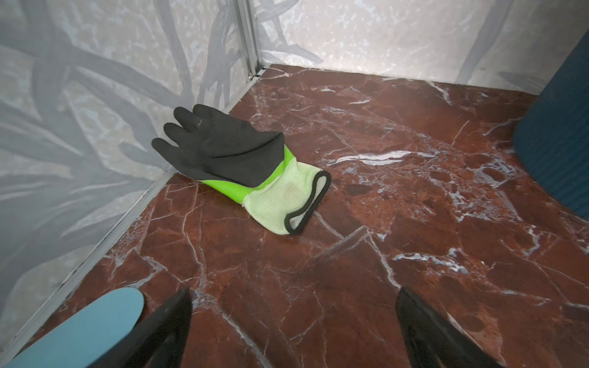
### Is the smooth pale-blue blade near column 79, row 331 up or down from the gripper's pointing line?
Down.

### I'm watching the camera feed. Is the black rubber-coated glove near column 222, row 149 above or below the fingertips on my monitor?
Above.

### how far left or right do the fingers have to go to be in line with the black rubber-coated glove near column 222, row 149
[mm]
79 mm left.

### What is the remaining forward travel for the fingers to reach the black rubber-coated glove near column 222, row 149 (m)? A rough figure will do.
~0.17 m.

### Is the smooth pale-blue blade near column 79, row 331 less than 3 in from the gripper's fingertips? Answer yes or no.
No.

